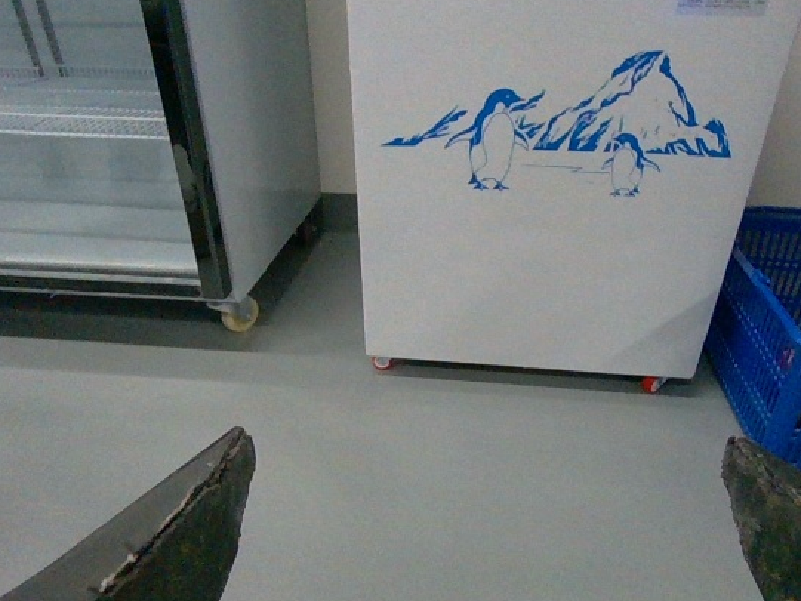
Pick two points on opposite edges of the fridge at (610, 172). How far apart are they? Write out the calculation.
Actual size ≈ 48.5 cm
Opposite edges: (357, 172), (752, 172)
Apparent size = 752 - 357 = 395 px
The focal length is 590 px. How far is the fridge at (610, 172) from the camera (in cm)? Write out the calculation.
Depth = focal length * actual size / apparent size = 590 * 48.5 / 395 = 72.4 cm
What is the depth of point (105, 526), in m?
0.074
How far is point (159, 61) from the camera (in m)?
0.716
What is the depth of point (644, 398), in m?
0.905
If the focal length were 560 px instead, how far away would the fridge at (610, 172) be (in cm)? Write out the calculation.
Depth = focal length * actual size / apparent size = 560 * 48.5 / 395 = 68.8 cm
